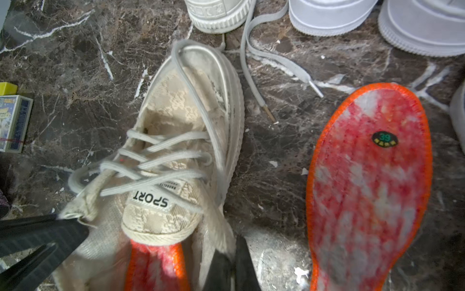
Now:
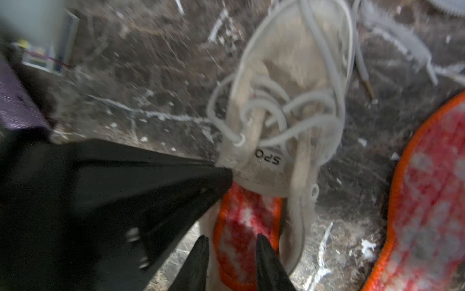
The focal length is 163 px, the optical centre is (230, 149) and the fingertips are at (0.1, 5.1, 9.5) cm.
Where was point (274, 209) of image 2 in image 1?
[174, 256]
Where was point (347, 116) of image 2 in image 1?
[254, 141]
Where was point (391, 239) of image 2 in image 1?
[315, 263]
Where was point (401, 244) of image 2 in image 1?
[321, 267]
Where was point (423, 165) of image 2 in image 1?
[324, 178]
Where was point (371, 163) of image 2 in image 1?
[285, 182]
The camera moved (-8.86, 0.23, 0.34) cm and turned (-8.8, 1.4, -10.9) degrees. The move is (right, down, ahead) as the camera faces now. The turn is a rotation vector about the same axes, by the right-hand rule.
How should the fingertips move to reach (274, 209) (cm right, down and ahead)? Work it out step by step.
Match in image 1: (174, 256)
Lens distortion: small
With the camera's turn undone = (174, 256) rotated by (8.8, -1.4, 10.9) degrees = (158, 213)
Shift in x = 158 - 274 = -116 px
Pixels from centre = 158 - 230 = -72 px
Depth = (focal length * move right - pixels from centre * move ahead) / shift = (163 * (-8.86) - (-72) * 0.34) / (-116) = (-1444.18 - (-24.48)) / (-116) = -1419.7 / (-116) = 12.2 cm
Right of the camera: about 3.3 cm
Down from the camera: about 4.2 cm
Offset = (right, down, depth) - fingertips = (3.3, 4.2, 12.2) - (0.1, 5.1, 9.5) = (3.2, -0.9, 2.7) cm
Between the fingers? no
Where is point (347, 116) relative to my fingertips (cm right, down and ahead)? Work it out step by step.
Match in image 1: (254, 141)
Lens distortion: small
With the camera's turn undone = (254, 141) rotated by (8.8, -1.4, 10.9) degrees = (254, 120)
Shift in x = 254 - 347 = -93 px
Pixels from centre = 254 - 230 = 24 px
Depth = (focal length * move right - pixels from centre * move ahead) / shift = (163 * (-8.86) - 24 * 0.34) / (-93) = (-1444.18 - 8.16) / (-93) = -1452.34 / (-93) = 15.6 cm
Right of the camera: about 11.2 cm
Down from the camera: about -3.0 cm
Offset = (right, down, depth) - fingertips = (11.2, -3.0, 15.6) - (0.1, 5.1, 9.5) = (11.1, -8.1, 6.1) cm
Between the fingers? no
